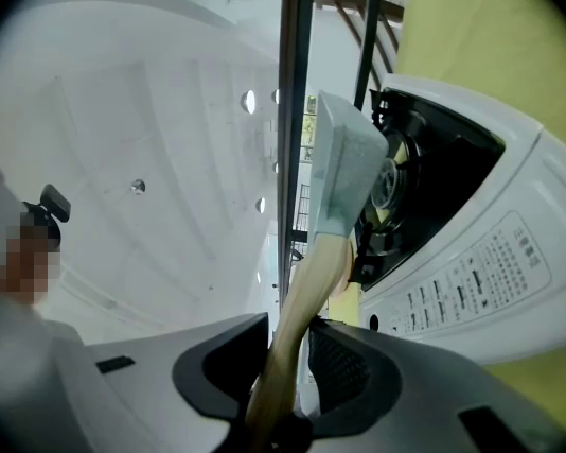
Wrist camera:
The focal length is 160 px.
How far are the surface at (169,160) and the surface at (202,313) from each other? 13.2 ft
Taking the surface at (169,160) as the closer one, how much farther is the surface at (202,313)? 3.7 ft
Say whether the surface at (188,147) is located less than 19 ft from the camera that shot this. yes
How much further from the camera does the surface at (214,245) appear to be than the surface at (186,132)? 6.1 ft
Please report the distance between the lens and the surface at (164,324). 8.8 ft
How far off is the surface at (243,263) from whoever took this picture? 17.0 ft
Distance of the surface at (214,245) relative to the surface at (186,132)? 11.0 ft
